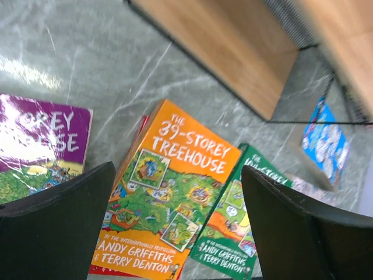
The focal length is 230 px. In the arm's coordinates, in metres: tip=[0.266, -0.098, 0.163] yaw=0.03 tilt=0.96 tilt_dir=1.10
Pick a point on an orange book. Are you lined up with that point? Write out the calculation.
Orange book: at (172, 198)
Where the gripper would land if lowered vertically: (110, 147)
Gap right in the picture ≈ 0.061 m
Gap up in the picture ≈ -0.063 m
Picture right, in the arm's axes = (cos(yaw), sin(yaw)) = (cos(0.03), sin(0.03)) = (1.000, 0.030)
Picture up, in the arm's axes = (-sin(yaw), cos(yaw)) = (-0.030, 1.000)
Move = gap right × picture right + gap up × picture up = 0.061 × (1.000, 0.030) + (-0.063) × (-0.030, 1.000) = (0.063, -0.061) m
Goal = tip + move = (0.266, -0.098) + (0.063, -0.061) = (0.329, -0.159) m
Length of the move = √(0.063² + (-0.061)²) = 0.088 m
Lined up (within 0.02 m)? 0.088 ≥ 0.02, so no
